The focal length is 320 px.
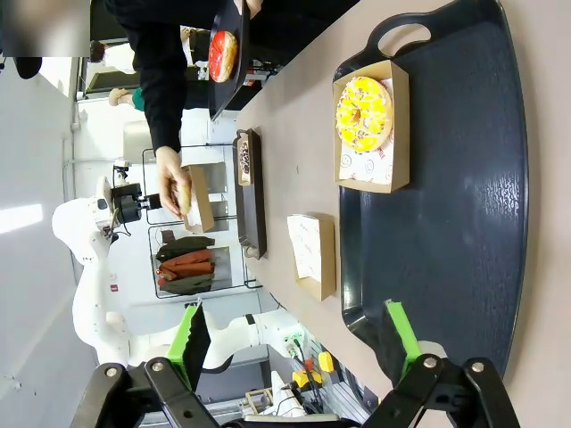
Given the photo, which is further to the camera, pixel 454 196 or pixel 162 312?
pixel 162 312

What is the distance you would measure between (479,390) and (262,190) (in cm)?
86.0

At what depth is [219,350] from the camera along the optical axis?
100.3 centimetres

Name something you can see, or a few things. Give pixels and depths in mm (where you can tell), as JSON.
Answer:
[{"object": "empty lined box", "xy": [312, 254]}, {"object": "yellow donut", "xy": [365, 115], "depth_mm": 357}]

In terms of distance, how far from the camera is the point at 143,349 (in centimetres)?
81.6

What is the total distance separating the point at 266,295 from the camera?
14.183 ft

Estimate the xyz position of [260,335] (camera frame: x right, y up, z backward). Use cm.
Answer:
(-8.8, -39.6, -107.7)

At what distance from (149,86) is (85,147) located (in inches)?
161.66

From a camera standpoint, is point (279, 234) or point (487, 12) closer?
point (487, 12)

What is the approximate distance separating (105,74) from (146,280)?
127.16 inches

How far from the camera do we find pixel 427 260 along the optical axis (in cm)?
33.2

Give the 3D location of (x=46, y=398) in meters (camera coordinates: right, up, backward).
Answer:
(-2.162, -1.590, -2.016)

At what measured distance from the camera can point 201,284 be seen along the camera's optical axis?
415.7 cm

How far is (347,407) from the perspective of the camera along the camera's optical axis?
83.4cm

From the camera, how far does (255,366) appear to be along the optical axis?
478.2cm

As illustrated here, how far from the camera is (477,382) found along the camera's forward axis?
0.254 ft

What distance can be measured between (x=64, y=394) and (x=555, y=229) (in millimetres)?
3771

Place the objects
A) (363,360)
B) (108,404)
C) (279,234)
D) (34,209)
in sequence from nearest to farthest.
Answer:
(108,404) < (363,360) < (279,234) < (34,209)
